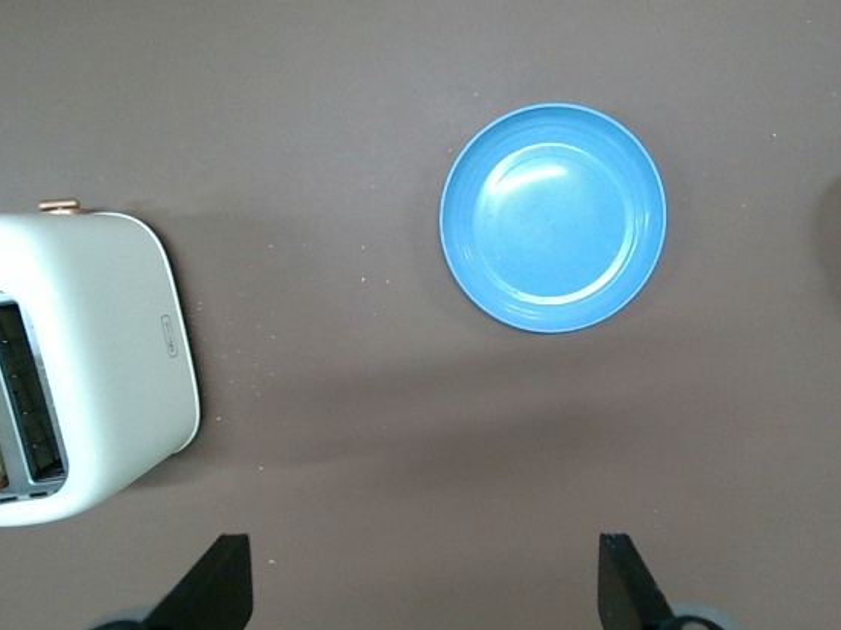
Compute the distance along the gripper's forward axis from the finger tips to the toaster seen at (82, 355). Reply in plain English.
In the pointing direction, the distance still to close between the jaws and the toaster seen at (82, 355) is 24.5 cm.
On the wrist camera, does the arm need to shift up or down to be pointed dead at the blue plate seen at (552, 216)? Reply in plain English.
To point straight at the blue plate seen at (552, 216), the robot's hand shifts in its camera picture up.
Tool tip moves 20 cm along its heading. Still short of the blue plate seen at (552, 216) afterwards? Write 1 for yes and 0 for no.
1
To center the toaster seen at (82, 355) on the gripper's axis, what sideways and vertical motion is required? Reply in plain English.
To line the gripper up with the toaster seen at (82, 355), it should move 25.6 cm to the left and 1.8 cm up.
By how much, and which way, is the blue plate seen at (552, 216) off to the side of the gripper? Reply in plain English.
The left/right displacement of the blue plate seen at (552, 216) relative to the tool tip is 8.9 cm to the right.
